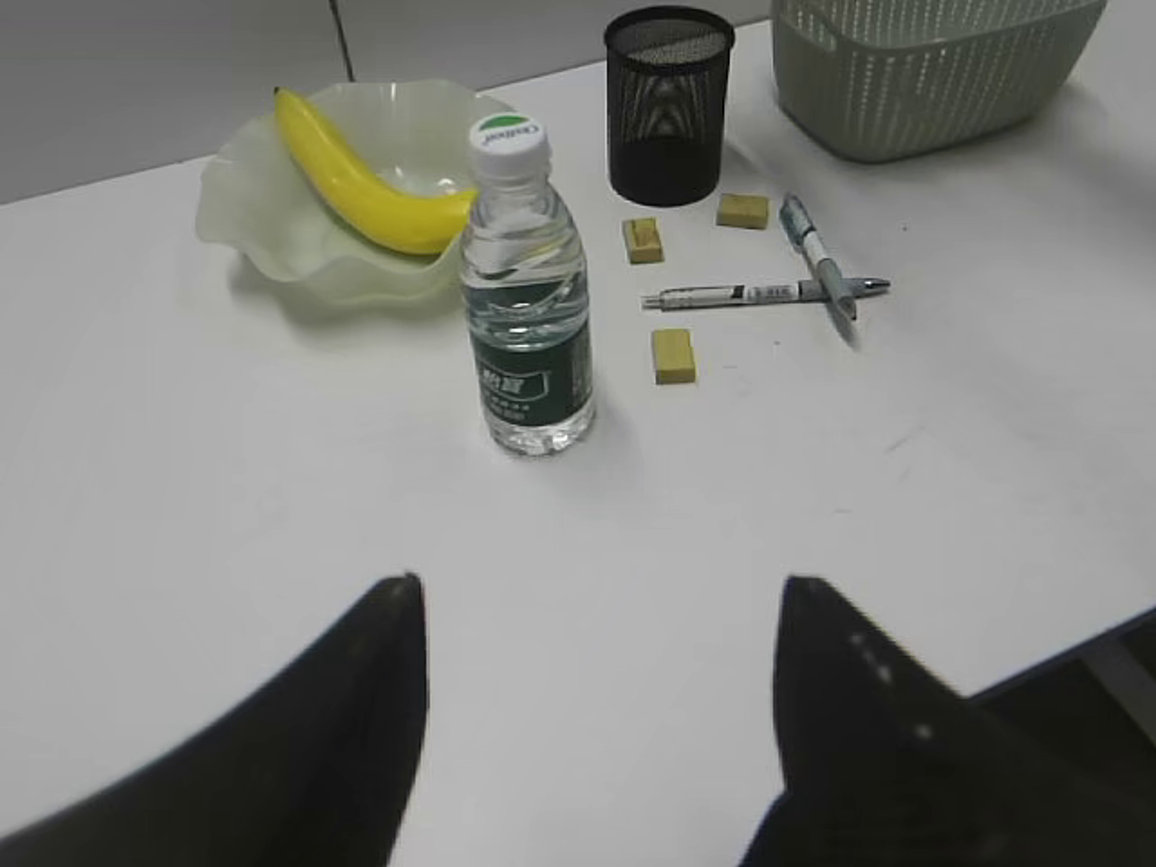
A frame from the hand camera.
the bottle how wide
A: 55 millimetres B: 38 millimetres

A

